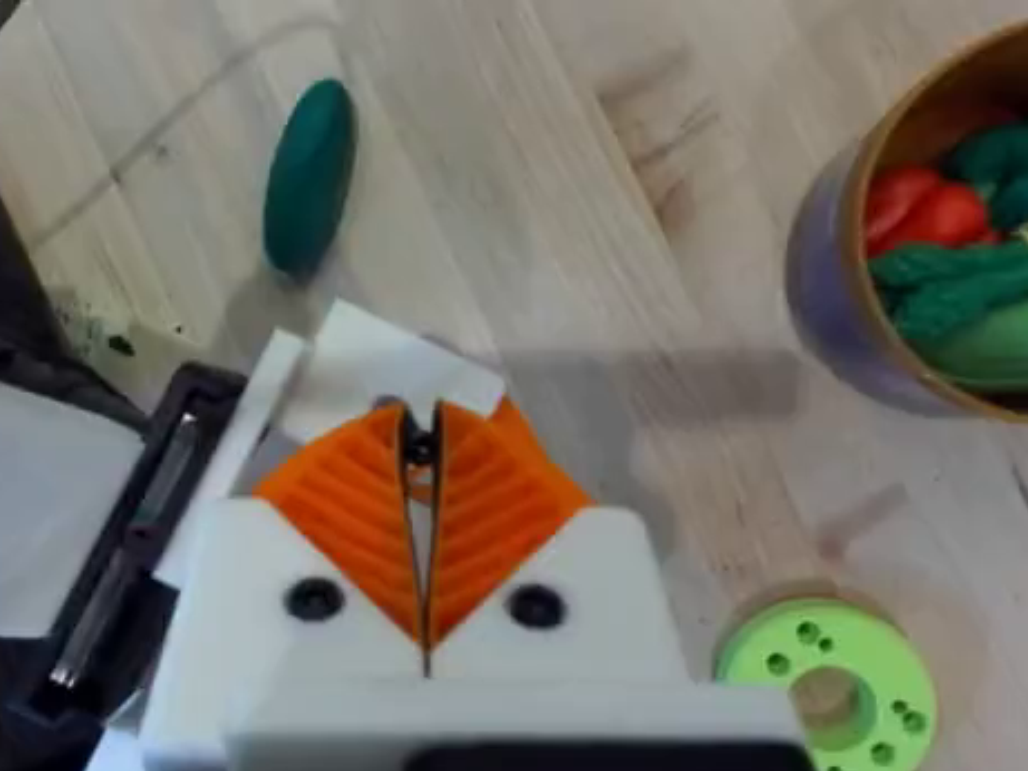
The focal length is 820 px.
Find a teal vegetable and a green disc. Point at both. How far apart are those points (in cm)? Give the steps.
Teal vegetable: at (308, 186), depth ≈ 37.2 cm
Green disc: at (808, 636), depth ≈ 36.2 cm
Gap across the image ≈ 30.1 cm
Depth gap = 37.2 - 36.2 = 1.0 cm
Distance = sqrt(gap across the image^2 + depth gap^2) = sqrt(30.1^2 + 1.0^2) = 30.1 cm
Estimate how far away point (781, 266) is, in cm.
37.4
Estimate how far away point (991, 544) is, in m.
0.366
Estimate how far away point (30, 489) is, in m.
0.189
